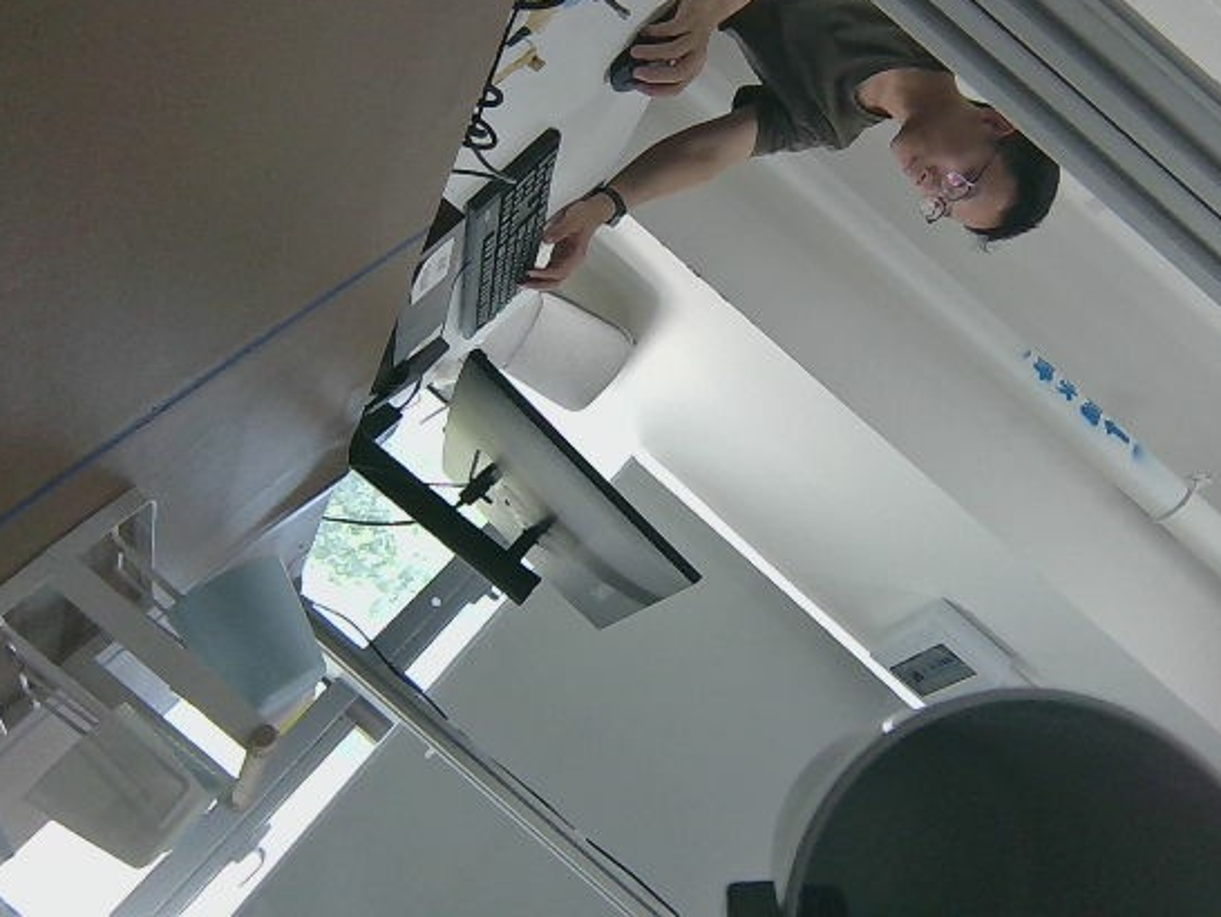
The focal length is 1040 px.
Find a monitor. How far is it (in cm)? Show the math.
Position in the image: (611, 564)
Endpoints: (452, 403), (647, 603)
Apparent size = sqrt((647 - 452)**2 + (603 - 403)**2) = 279 px
Actual size ~ 30.6 cm
Depth = focal length * actual size / apparent size = 1040 * 30.6 / 279 = 114.1 cm
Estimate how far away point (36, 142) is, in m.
0.36
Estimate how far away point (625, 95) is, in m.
1.33
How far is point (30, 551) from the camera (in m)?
0.59
